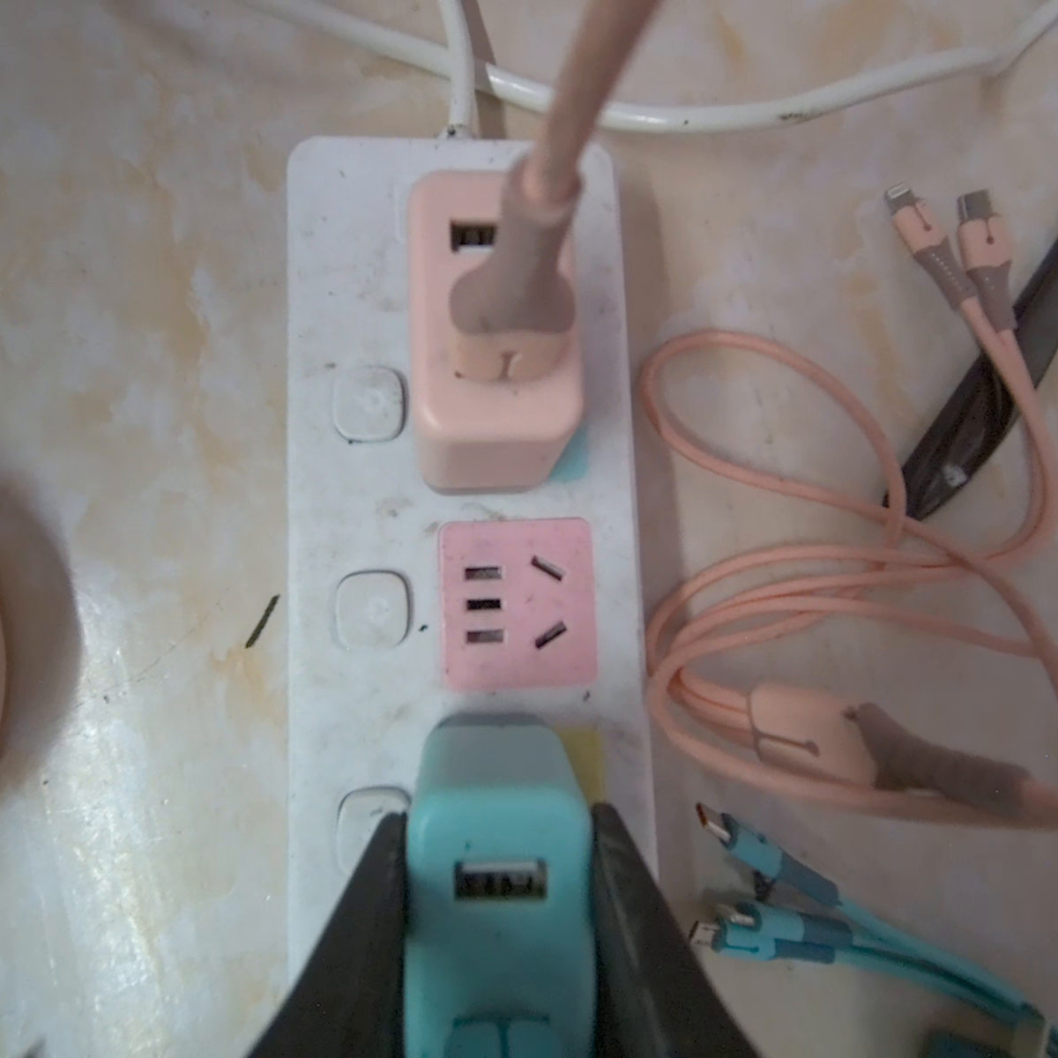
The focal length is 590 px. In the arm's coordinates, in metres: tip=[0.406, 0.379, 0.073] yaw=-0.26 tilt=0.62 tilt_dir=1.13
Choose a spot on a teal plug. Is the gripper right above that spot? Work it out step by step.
Teal plug: pixel (496, 824)
Where the gripper would land: (505, 846)
Gap right in the image ≈ -0.003 m
Gap up in the image ≈ 0.008 m
Image right, in the arm's axes = (cos(yaw), sin(yaw)) = (cos(-0.26), sin(-0.26)) = (0.966, -0.257)
Image up, in the arm's axes = (-sin(yaw), cos(yaw)) = (0.257, 0.966)
Move = gap right × image right + gap up × image up = -0.003 × (0.966, -0.257) + 0.008 × (0.257, 0.966) = (-0.001, 0.008) m
New position = tip + move = (0.406, 0.379) + (-0.001, 0.008) = (0.405, 0.387) m
Distance to move = √((-0.001)² + 0.008²) = 0.008 m
Lined up (within 0.02 m)? 0.008 < 0.02, so yes
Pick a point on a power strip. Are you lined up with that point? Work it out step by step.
Power strip: pixel (373, 541)
Where the gripper would land: (505, 846)
Gap right in the image ≈ -0.025 m
Gap up in the image ≈ 0.048 m
Image right, in the arm's axes = (cos(yaw), sin(yaw)) = (cos(-0.26), sin(-0.26)) = (0.966, -0.257)
Image up, in the arm's axes = (-sin(yaw), cos(yaw)) = (0.257, 0.966)
Move = gap right × image right + gap up × image up = -0.025 × (0.966, -0.257) + 0.048 × (0.257, 0.966) = (-0.012, 0.053) m
New position = tip + move = (0.406, 0.379) + (-0.012, 0.053) = (0.394, 0.432) m
Distance to move = √((-0.012)² + 0.053²) = 0.054 m
Lined up (within 0.02 m)? 0.054 ≥ 0.02, so no
